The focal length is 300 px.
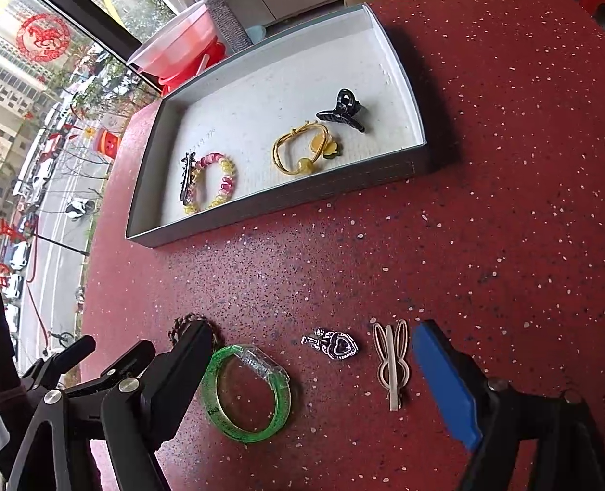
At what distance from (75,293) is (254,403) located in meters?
2.771

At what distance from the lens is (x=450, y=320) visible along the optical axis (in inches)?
6.10

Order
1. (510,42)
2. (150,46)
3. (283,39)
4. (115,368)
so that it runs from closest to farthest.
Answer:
(115,368) → (510,42) → (283,39) → (150,46)

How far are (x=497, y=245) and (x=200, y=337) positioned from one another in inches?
6.68

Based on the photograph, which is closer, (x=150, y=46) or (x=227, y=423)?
(x=227, y=423)

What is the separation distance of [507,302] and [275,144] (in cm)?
21.2

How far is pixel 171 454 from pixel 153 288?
172 mm

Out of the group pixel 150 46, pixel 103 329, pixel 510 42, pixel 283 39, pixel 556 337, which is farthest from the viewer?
pixel 150 46

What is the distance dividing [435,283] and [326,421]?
11.2cm

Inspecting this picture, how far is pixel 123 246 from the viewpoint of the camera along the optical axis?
329mm

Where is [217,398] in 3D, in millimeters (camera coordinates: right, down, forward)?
(-68, 121, 205)

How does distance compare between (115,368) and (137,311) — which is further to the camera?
(137,311)

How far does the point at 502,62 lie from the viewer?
18.1 centimetres

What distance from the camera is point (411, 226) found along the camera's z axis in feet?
0.600

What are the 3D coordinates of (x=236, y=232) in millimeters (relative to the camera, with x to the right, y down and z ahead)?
(-56, -11, 247)

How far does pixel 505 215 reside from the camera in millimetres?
156

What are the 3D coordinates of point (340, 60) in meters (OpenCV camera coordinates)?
(0.037, -0.186, 0.255)

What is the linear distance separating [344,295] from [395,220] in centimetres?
6.0

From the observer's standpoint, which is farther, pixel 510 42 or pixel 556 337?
pixel 510 42

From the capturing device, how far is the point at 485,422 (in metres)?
0.059

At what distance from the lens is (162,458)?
0.213 m

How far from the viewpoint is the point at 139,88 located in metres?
2.127

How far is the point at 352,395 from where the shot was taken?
16.7 centimetres
